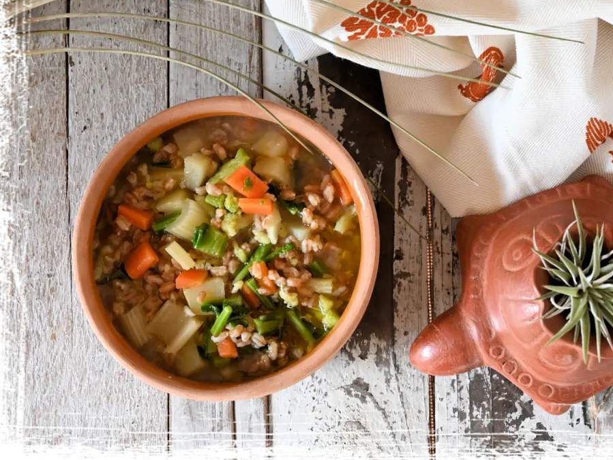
Along the camera's viewing axis, the terracotta bowl is 0.547m out.
From where the picture was taken, the terracotta turtle planter is about 0.516m away.
Seen from the camera, the vegetable soup lies at a depth of 0.572m.
